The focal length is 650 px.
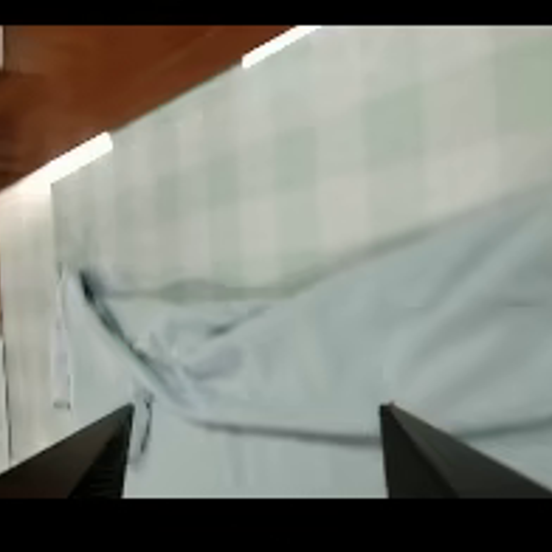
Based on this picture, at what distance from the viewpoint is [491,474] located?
0.470 feet

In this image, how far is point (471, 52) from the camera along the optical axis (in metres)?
0.30

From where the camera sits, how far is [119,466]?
17.6cm

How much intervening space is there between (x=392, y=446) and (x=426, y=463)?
0.03 m

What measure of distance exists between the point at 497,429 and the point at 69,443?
21.3 centimetres

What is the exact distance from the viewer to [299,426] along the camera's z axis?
0.41 metres

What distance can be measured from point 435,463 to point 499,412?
0.535ft

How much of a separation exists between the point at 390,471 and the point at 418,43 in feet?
0.72

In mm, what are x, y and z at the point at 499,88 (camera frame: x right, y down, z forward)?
(98, -82, 290)

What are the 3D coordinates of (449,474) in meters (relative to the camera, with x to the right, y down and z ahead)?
(0.039, 0.045, 0.146)

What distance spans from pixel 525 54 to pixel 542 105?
2.4 centimetres

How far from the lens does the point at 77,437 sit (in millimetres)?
162

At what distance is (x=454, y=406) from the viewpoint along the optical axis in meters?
0.32

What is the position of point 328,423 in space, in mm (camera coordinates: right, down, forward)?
(31, 89, 387)

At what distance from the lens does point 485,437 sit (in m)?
0.31

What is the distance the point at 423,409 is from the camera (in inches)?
13.06

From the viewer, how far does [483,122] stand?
296 mm

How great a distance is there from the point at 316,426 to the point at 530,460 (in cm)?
13.7
